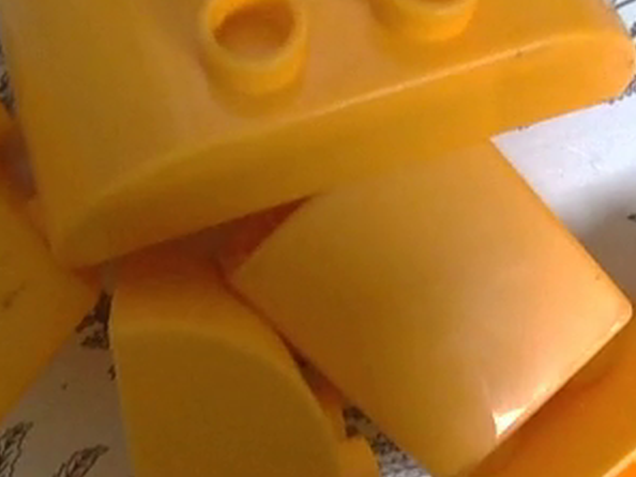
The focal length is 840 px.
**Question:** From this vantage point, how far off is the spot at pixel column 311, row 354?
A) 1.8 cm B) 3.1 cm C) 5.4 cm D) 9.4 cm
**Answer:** D)

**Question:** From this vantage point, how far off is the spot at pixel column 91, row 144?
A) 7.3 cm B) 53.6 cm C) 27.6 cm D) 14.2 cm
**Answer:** A)

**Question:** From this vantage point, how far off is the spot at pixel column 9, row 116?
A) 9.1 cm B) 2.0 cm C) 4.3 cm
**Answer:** A)

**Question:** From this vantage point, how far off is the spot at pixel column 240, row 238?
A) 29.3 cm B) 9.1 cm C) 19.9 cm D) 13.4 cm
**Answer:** B)

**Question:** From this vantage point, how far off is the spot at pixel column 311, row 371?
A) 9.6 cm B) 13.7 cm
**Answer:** A)

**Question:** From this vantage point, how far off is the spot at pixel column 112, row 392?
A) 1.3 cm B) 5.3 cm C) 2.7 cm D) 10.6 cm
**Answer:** D)

